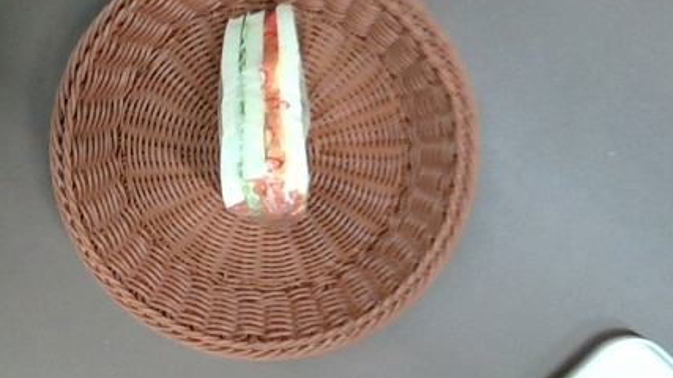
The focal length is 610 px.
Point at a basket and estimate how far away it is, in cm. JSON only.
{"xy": [235, 289], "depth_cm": 48.5}
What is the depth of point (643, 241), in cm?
48.0
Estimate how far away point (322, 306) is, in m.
0.464
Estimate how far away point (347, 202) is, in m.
0.460
